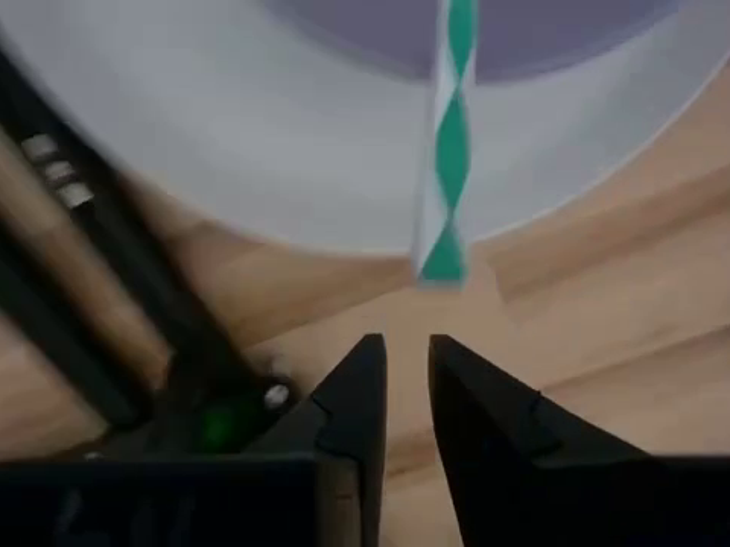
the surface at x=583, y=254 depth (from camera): 22.9cm.
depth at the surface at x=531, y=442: 6.2cm.
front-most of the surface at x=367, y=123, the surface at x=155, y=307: The surface at x=367, y=123.
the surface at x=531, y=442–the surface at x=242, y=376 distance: 18.9cm.
